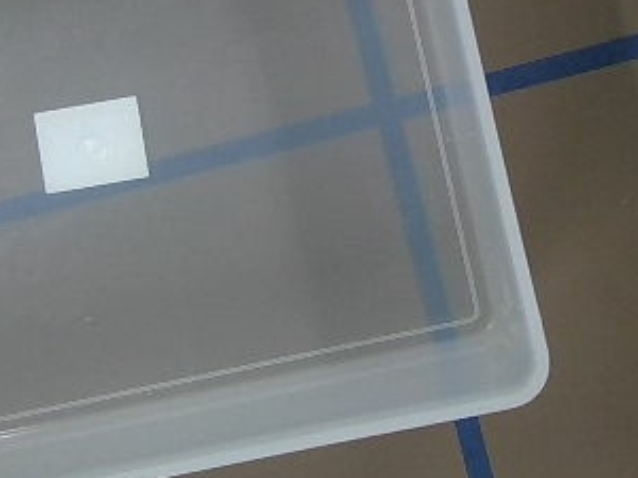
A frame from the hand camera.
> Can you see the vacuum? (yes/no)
No
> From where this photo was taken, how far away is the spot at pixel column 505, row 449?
410 mm
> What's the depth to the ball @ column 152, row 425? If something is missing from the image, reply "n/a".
n/a
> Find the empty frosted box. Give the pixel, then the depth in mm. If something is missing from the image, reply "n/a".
column 101, row 137, 423 mm
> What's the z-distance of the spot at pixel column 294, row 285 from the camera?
416 mm
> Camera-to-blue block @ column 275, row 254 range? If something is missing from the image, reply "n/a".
n/a
